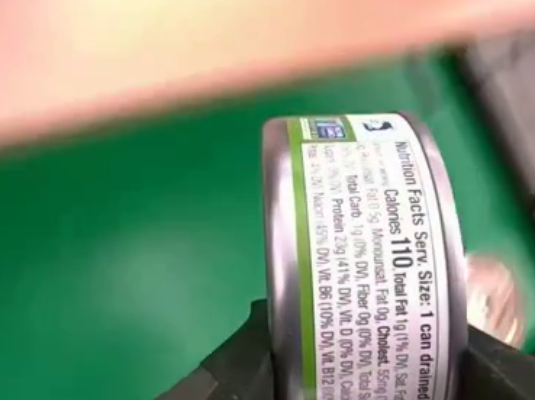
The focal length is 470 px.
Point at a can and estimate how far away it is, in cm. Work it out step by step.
Pixel: (366, 319)
Endpoints: (269, 292), (464, 283)
Apparent size = √((464 − 269)² + (292 − 283)²) = 195 px
Actual size ≈ 3.4 cm
Depth = focal length × actual size / apparent size = 470 × 3.4 / 195 = 8.2 cm
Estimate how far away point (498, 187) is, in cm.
44.4
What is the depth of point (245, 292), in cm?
29.6
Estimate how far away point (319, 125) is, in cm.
9.4
